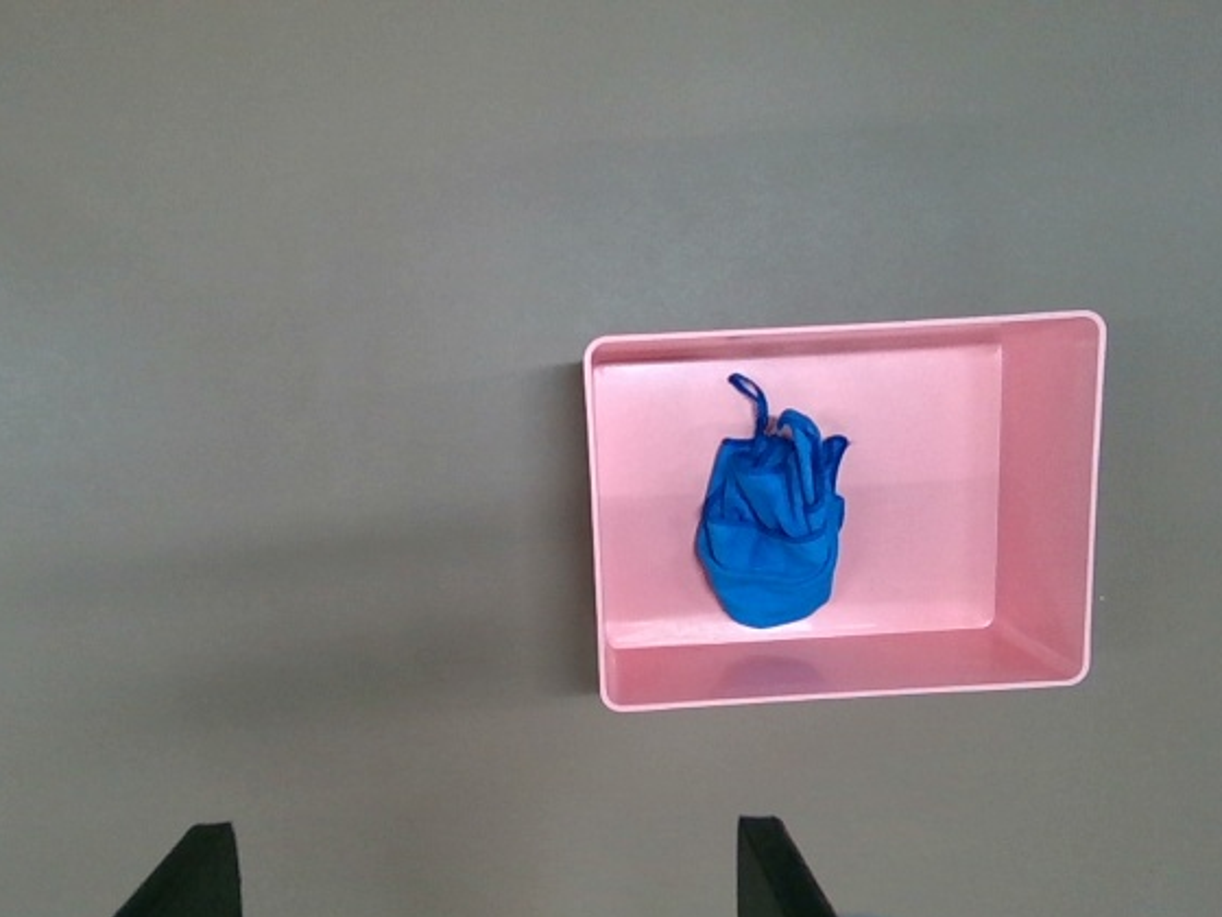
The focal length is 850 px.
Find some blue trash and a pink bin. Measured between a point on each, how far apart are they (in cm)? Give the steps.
Blue trash: pixel (767, 536), depth ≈ 61.2 cm
Pink bin: pixel (930, 437), depth ≈ 62.2 cm
Offset across the image ≈ 14.4 cm
Depth offset = 62.2 − 61.2 = 1.0 cm
Distance = √(offset across the image² + depth offset²) = √(14.4² + 1.0²) = 14.4 cm
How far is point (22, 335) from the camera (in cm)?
61.3
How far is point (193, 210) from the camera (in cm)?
59.8
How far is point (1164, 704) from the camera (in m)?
0.658
